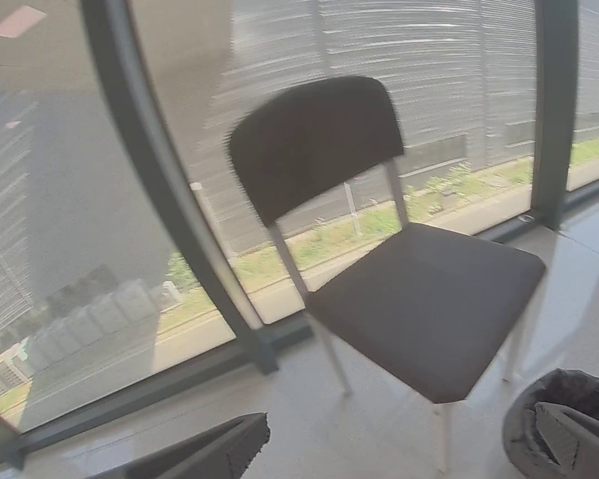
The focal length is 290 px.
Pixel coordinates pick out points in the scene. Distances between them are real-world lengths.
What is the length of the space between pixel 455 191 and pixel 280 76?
2.549 ft

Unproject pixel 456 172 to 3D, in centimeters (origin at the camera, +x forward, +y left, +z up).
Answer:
(100.8, -59.8, 28.0)

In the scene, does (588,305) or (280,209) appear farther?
(588,305)

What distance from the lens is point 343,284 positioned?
572mm

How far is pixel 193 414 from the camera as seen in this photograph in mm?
933

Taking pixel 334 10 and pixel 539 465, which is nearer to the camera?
pixel 539 465

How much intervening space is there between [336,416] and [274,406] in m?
0.217

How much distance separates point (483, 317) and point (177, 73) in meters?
0.895

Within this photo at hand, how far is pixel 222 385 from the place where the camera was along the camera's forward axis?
1.004 meters

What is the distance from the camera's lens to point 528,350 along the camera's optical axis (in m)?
0.663

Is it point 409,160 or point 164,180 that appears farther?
point 409,160

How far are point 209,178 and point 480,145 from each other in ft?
3.247

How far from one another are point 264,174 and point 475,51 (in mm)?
930

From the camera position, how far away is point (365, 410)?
739 mm

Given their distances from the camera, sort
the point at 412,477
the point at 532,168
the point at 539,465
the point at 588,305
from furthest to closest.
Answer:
the point at 532,168, the point at 588,305, the point at 412,477, the point at 539,465

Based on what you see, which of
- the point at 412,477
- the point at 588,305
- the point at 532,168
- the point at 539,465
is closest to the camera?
the point at 539,465

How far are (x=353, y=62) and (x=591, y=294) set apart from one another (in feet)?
3.894

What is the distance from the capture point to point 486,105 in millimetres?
911

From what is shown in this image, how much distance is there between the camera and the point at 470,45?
0.801m

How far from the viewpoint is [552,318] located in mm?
708

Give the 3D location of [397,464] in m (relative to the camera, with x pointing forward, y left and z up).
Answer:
(0.570, -0.211, -0.573)

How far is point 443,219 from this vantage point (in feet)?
3.579

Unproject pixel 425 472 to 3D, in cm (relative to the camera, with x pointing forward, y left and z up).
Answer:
(52.3, -27.2, -57.7)
